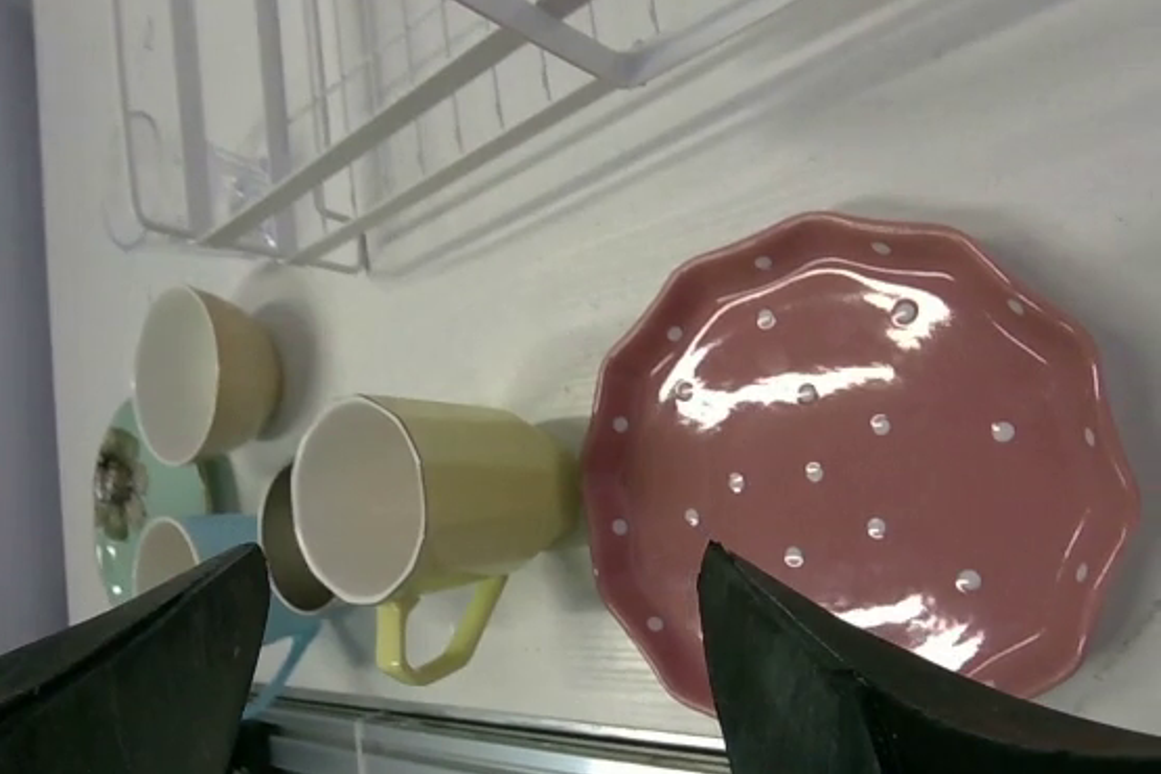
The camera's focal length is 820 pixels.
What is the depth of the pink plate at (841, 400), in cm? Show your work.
Actual size ≈ 19.1 cm
Edge pixels: (583, 470), (1120, 445)
Apparent size = √((1120 − 583)² + (470 − 445)²) = 538 px
Depth = focal length × actual size / apparent size = 820 × 19.1 / 538 = 29.1 cm
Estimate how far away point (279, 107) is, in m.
0.481
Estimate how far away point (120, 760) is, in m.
0.094
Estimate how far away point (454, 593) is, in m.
0.446
